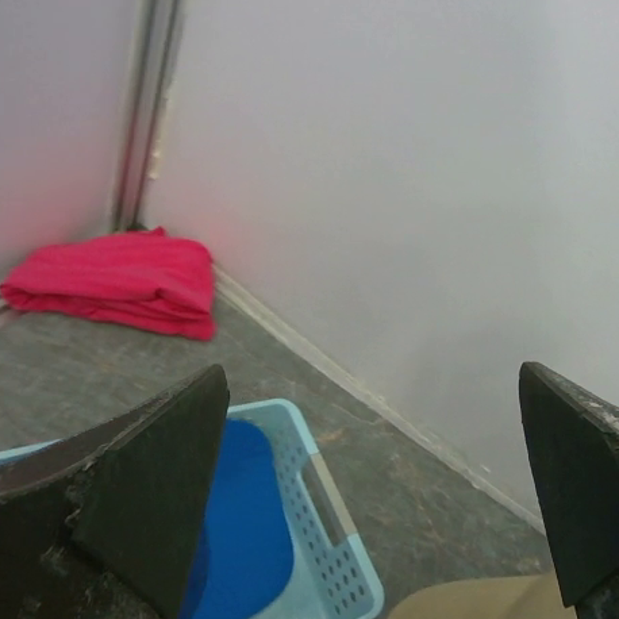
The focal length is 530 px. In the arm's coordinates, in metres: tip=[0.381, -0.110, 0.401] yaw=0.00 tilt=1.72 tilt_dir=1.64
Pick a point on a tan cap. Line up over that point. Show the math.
Tan cap: at (502, 606)
Going straight down, the gripper lands: below the picture
Offset right in the picture ≈ 0.233 m
Offset up in the picture ≈ 0.052 m
Picture right, in the arm's axes = (cos(yaw), sin(yaw)) = (cos(0.00), sin(0.00)) = (1.000, 0.000)
Picture up, in the arm's axes = (-sin(yaw), cos(yaw)) = (0.000, 1.000)
Move = offset right × picture right + offset up × picture up = 0.233 × (1.000, 0.000) + 0.052 × (0.000, 1.000) = (0.233, 0.052) m
Target = tip + move = (0.381, -0.110) + (0.233, 0.052) = (0.614, -0.058) m
Length of the move = √(0.233² + 0.052²) = 0.239 m
Lined up to begin with (within 0.02 m)? 0.239 ≥ 0.02, so no
